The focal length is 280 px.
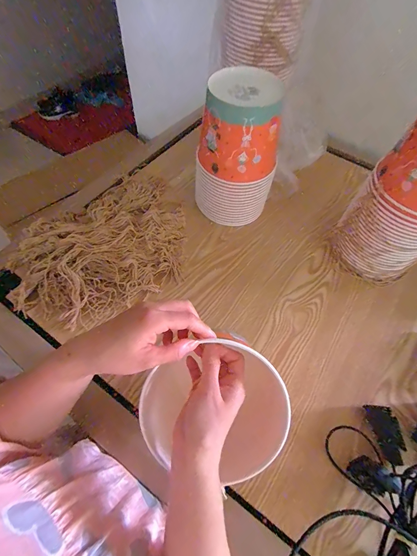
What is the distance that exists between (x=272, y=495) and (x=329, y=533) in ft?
0.270

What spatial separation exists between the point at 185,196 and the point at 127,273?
10.00 inches

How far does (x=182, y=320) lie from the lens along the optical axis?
290 millimetres

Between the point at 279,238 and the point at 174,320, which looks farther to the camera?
the point at 279,238

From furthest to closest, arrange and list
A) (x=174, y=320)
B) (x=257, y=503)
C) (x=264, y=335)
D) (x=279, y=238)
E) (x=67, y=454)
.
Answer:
(x=279, y=238) → (x=264, y=335) → (x=257, y=503) → (x=67, y=454) → (x=174, y=320)

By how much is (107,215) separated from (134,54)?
0.754 meters

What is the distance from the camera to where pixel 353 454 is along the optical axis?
415 mm

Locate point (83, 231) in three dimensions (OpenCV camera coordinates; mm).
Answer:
(-234, -88, 534)

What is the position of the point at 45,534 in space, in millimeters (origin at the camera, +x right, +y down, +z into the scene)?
(-143, 225, 250)

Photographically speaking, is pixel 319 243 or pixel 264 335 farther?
pixel 319 243

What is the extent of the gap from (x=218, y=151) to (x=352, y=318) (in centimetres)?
39.5

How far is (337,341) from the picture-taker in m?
0.516

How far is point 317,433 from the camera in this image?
1.417 ft

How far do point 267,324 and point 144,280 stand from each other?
24.3cm

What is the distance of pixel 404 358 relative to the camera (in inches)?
20.04

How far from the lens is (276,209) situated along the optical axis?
66.6 centimetres

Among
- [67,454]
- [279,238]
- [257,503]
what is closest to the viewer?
[67,454]

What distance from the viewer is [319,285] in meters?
0.569

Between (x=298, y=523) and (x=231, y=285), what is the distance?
37.0 centimetres

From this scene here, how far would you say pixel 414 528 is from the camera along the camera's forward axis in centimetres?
35.8

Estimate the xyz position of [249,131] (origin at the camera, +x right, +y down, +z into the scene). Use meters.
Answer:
(0.065, -0.235, 0.457)

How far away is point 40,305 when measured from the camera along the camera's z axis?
1.694 feet

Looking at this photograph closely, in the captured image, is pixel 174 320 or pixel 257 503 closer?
pixel 174 320
